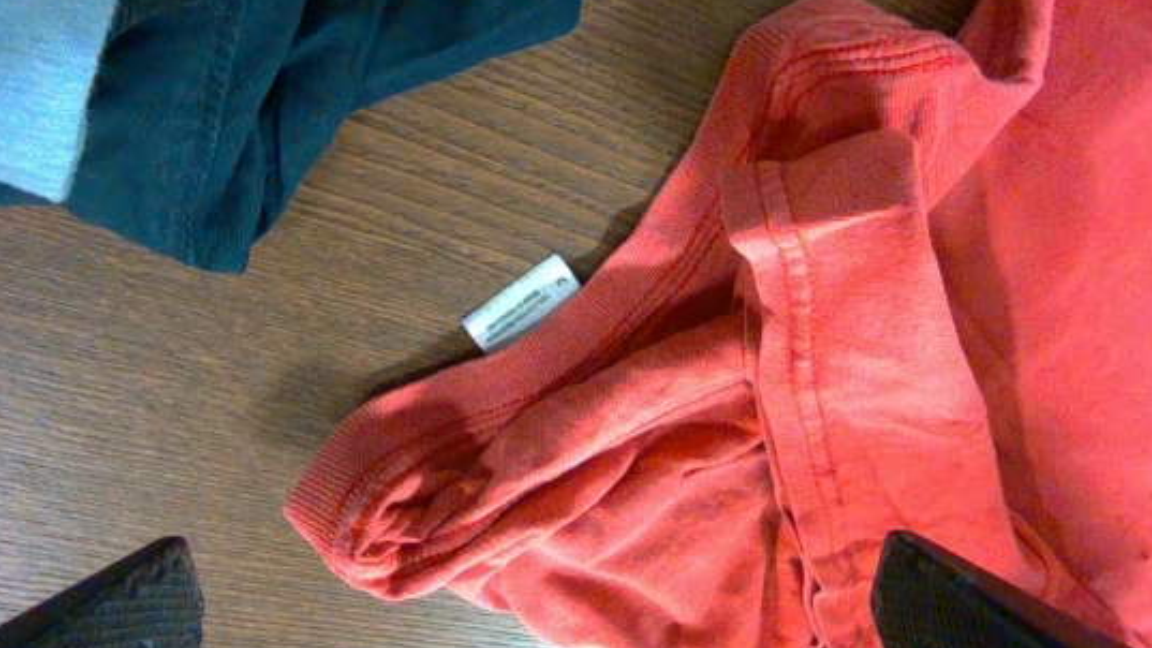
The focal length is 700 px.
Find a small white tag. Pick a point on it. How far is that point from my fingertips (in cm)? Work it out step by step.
Where the fingertips would meet: at (537, 572), depth: about 9.5 cm
Small white tag: at (533, 295), depth: about 19.7 cm
Ahead = object depth - fingertip depth = 19.7 - 9.5 = 10.2 cm
Right of the fingertips: about -0.2 cm
Down from the fingertips: about -4.2 cm
Straight-line distance = sqrt(ahead^2 + right^2 + down^2) = sqrt(10.2^2 + (-0.2)^2 + (-4.2)^2) = 11.0 cm
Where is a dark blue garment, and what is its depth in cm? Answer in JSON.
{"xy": [275, 31], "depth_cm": 13.8}
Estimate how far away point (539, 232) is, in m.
0.193
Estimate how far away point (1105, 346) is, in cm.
23.5
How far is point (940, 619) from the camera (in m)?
0.080
